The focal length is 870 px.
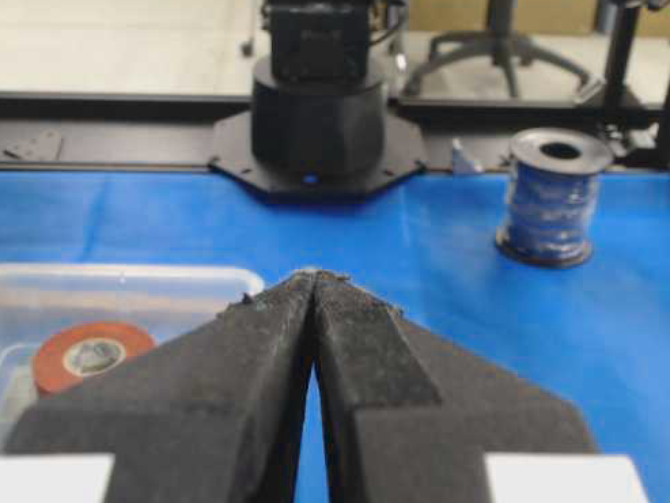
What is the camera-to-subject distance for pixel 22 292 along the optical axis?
54.2 cm

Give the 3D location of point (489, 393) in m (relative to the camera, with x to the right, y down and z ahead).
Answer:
(0.017, 0.016, 0.097)

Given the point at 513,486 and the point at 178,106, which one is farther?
the point at 178,106

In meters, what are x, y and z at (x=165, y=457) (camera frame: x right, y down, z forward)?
(-0.017, 0.021, 0.088)

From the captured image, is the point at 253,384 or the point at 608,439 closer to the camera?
the point at 253,384

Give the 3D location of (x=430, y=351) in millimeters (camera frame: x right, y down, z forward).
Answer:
(12, 13, 113)

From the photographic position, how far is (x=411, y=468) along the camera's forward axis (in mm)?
85

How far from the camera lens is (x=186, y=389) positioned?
0.325ft

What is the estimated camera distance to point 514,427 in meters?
0.09

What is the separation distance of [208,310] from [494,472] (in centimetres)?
47.0

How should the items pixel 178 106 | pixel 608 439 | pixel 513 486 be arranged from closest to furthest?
pixel 513 486, pixel 608 439, pixel 178 106

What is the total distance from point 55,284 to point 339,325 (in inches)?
17.82

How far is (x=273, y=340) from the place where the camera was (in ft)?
0.39

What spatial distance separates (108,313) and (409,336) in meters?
0.46

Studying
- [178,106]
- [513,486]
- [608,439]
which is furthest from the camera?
[178,106]

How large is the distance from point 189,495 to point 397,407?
0.03m

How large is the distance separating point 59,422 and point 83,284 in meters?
0.47

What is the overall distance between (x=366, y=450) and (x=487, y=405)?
0.048ft

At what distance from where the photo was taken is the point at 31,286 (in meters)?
0.54

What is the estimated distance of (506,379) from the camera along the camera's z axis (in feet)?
0.33

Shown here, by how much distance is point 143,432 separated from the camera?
8.9 cm

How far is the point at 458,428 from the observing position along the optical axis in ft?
0.29
